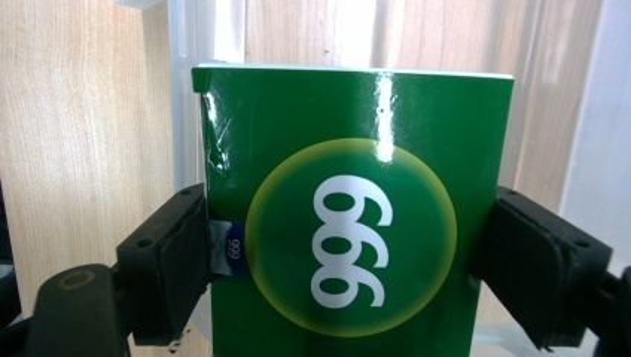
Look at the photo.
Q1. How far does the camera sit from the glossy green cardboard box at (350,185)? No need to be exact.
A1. 78 millimeters

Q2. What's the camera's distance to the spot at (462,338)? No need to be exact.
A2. 88 millimeters

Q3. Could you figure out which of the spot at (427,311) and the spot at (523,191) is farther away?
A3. the spot at (523,191)

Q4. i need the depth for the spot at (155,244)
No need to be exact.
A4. 63 millimeters

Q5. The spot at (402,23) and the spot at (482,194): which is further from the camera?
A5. the spot at (402,23)

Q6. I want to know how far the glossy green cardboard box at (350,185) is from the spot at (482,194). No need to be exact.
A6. 33 millimeters

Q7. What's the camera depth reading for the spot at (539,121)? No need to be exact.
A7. 206 millimeters

